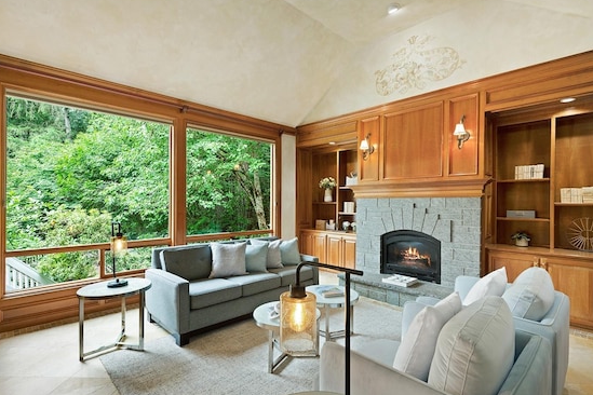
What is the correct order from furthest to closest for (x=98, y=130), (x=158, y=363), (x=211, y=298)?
(x=98, y=130), (x=211, y=298), (x=158, y=363)

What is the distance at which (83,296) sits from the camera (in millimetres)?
2572

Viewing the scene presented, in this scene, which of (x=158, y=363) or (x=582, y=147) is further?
(x=582, y=147)

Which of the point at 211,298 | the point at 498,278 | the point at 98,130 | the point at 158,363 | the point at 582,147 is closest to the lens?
the point at 498,278

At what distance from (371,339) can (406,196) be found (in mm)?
2214

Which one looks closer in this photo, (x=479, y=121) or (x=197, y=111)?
(x=479, y=121)

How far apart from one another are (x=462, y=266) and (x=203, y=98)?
436 cm

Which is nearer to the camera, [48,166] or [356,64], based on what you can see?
[48,166]

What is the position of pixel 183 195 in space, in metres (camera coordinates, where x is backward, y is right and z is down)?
(-4.64, -1.69, -0.03)

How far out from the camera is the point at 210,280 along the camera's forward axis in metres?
3.61

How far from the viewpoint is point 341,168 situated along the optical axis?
6.27m

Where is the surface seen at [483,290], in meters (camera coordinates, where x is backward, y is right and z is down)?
(-2.02, 1.21, 0.60)

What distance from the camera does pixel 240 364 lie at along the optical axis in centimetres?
260

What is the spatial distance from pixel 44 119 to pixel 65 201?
1.18 meters

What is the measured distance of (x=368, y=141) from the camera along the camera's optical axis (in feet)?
16.4

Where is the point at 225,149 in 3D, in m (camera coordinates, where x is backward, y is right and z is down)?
(-5.72, -1.31, -0.89)

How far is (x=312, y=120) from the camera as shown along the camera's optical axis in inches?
235

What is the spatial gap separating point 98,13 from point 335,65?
3.35 meters

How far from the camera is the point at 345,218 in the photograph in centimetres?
629

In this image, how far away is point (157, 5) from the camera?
10.9 feet

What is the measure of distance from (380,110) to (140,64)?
11.2ft

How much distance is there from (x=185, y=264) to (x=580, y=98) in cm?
477

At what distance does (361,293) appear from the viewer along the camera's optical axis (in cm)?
438
